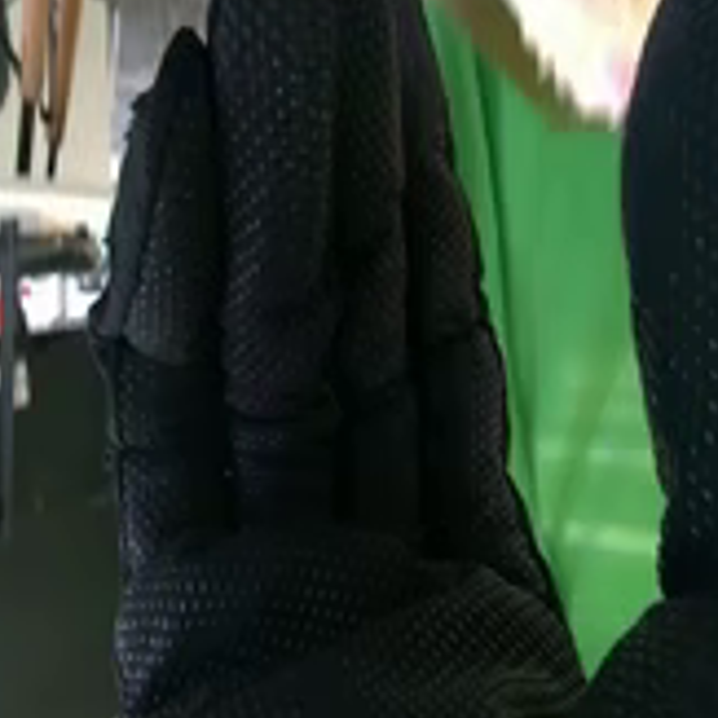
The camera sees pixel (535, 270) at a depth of 1.539 meters.
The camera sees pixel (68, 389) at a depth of 0.699 meters.
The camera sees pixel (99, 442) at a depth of 0.729 meters.
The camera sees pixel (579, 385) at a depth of 1.517 meters.
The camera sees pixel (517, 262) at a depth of 1.558 meters.
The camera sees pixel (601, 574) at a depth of 1.539 meters.
